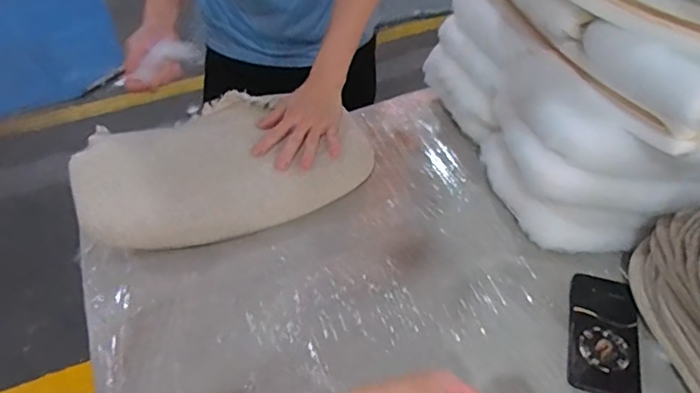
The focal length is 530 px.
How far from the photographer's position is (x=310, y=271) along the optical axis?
2.463 ft

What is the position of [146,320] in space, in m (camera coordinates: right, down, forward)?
(-0.271, 0.165, 0.698)

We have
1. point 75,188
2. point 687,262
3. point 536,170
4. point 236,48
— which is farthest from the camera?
point 236,48

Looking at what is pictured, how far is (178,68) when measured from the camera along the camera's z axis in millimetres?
973

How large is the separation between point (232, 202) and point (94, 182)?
0.198 m

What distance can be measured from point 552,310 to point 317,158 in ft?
1.341

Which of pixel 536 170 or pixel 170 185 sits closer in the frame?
pixel 536 170

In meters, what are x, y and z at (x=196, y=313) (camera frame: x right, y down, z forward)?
(-0.208, 0.159, 0.712)

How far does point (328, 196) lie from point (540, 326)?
0.357m

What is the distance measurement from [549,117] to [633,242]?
0.221m

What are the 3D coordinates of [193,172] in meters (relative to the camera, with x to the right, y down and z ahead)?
(-0.234, -0.036, 0.787)

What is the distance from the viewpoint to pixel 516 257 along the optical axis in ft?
2.464

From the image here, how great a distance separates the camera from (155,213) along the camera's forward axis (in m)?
0.751

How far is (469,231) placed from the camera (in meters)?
0.797

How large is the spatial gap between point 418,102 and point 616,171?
44.8cm

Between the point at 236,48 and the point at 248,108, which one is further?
the point at 236,48

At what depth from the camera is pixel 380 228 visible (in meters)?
0.803

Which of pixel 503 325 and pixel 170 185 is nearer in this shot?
pixel 503 325

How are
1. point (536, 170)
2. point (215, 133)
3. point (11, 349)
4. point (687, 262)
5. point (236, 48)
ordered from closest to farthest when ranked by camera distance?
point (687, 262) → point (536, 170) → point (215, 133) → point (236, 48) → point (11, 349)

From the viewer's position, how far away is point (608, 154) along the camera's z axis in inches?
24.43

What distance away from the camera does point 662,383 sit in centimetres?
62.0

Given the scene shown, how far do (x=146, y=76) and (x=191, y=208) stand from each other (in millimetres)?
295

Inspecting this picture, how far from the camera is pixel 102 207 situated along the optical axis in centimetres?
74.3
